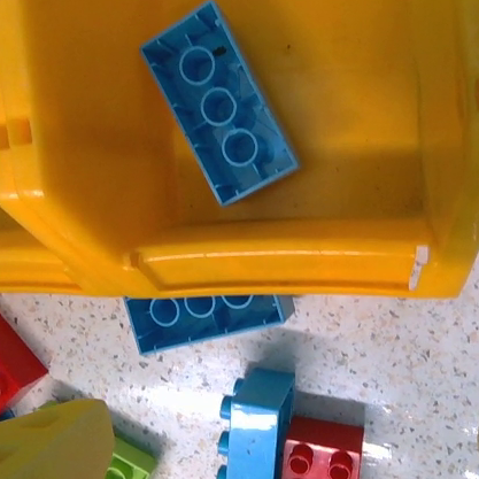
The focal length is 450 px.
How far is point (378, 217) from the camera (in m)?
0.175
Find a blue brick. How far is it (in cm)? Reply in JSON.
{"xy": [259, 409], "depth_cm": 16.9}
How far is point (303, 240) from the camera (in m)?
0.141
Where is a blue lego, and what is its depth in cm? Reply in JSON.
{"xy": [206, 79], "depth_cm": 15.5}
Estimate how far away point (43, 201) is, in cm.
12.0
